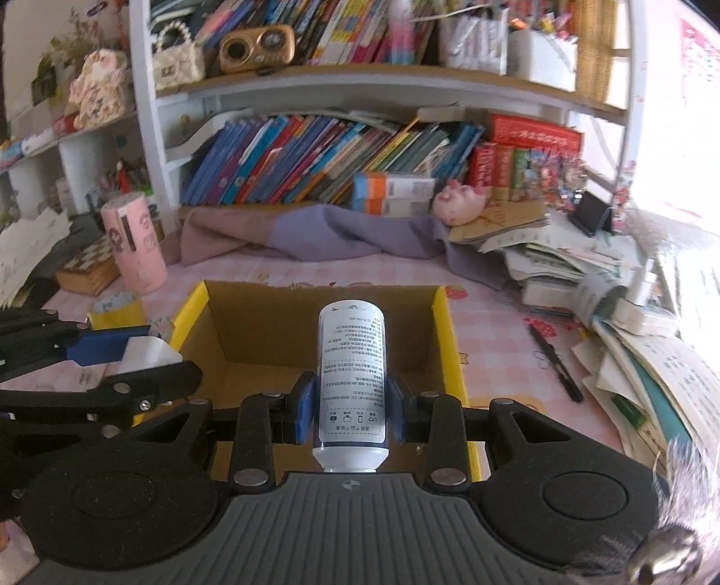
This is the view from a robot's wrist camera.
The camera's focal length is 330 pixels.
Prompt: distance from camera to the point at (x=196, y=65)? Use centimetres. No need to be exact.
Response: 48 centimetres from the camera.

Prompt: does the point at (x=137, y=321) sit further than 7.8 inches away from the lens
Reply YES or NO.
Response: YES

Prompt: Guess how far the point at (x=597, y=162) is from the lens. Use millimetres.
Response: Estimated at 559 millimetres.

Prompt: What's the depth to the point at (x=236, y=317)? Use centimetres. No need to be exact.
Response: 35 centimetres from the camera.

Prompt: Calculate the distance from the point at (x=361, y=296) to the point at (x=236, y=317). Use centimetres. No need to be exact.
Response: The distance is about 14 centimetres.

